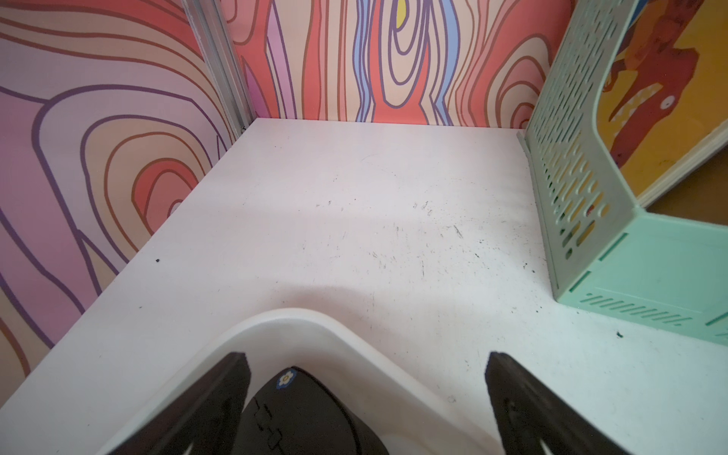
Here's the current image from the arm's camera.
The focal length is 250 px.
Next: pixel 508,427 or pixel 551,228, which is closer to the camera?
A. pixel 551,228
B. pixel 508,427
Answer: B
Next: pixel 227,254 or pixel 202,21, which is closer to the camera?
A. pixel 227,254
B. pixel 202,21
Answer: A
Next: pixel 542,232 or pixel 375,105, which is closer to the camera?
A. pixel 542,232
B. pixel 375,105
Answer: A
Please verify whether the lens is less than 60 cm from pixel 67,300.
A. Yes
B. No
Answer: A
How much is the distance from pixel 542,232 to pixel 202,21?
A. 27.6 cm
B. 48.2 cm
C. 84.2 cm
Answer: B
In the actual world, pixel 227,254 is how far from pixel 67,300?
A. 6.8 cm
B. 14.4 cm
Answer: B
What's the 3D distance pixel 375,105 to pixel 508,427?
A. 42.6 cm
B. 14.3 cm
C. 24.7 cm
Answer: A
